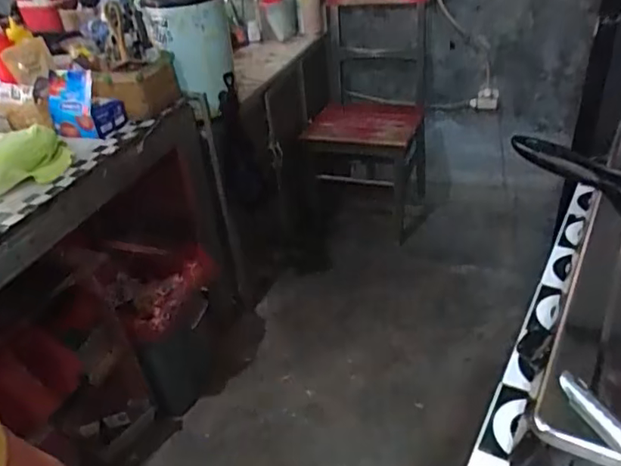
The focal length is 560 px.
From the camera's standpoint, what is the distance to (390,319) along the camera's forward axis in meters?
2.170

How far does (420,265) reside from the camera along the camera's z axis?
91.92 inches

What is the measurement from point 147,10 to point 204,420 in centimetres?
121.8

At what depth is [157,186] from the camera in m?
1.786

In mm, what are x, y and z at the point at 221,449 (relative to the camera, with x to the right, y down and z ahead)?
(-264, 640, 1666)

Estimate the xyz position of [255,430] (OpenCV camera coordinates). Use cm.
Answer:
(-16.7, 59.6, 170.1)

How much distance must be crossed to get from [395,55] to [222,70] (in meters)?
1.125

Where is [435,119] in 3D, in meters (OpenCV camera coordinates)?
(0.587, -0.536, 2.658)

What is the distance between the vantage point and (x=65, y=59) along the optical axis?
157.0cm

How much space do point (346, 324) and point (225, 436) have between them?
62.1 centimetres

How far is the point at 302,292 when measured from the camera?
87.46 inches

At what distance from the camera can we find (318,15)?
251.9 centimetres

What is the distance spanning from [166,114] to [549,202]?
1.538 metres

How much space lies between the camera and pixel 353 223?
2503 mm

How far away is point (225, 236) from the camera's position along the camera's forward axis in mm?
1945

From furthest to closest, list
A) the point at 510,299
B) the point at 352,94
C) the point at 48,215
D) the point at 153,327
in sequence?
the point at 352,94 → the point at 510,299 → the point at 153,327 → the point at 48,215

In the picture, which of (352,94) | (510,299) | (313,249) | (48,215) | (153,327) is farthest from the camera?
(352,94)

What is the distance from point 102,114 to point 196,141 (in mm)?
339

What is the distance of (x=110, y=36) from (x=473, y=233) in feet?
5.144

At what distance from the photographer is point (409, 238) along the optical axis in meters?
2.487

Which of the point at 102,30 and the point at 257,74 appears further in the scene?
the point at 257,74

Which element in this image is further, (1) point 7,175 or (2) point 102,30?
(2) point 102,30

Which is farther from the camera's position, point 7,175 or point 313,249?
point 313,249
